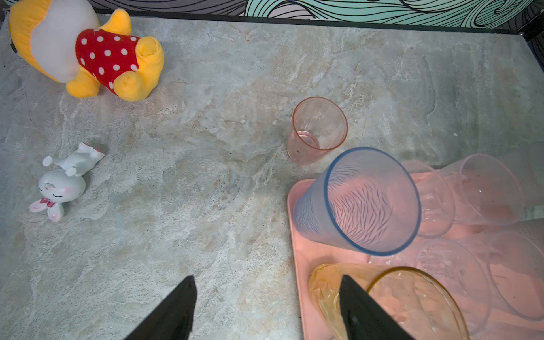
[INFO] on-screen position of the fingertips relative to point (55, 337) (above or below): above
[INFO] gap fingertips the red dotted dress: 34.3 cm
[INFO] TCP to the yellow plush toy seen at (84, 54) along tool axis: 23.9 cm
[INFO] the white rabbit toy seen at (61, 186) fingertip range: 28.8 cm
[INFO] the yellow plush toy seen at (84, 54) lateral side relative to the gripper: left
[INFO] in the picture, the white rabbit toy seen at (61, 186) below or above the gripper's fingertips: above
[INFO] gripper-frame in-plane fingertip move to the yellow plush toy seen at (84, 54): left by 24.4 cm, up by 10.8 cm
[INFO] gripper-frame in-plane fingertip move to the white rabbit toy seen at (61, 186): left by 24.9 cm, down by 2.7 cm
